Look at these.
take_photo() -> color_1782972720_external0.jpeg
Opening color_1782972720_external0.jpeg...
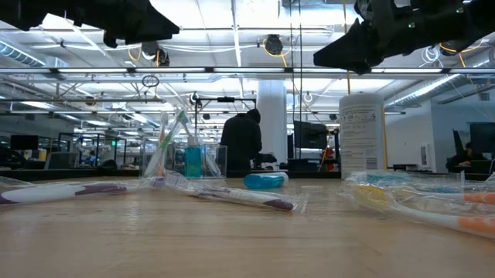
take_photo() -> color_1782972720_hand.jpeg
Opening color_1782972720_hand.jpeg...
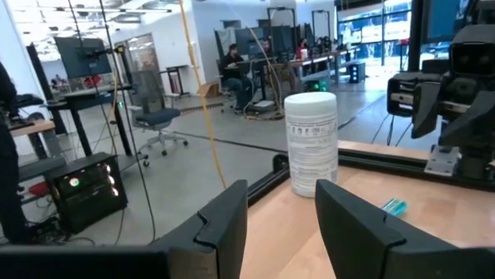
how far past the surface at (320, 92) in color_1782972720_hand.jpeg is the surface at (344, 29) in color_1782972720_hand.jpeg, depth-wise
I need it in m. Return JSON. {"estimate_m": 4.77}
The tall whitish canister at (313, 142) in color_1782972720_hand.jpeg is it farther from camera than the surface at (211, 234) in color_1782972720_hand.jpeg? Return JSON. {"estimate": true}
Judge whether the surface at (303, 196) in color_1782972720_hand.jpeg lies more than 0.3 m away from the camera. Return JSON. {"estimate": true}
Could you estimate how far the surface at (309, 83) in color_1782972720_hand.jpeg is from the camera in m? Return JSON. {"estimate_m": 4.74}
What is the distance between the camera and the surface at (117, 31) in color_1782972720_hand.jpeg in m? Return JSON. {"estimate_m": 5.65}
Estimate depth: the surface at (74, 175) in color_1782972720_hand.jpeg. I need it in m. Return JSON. {"estimate_m": 2.08}
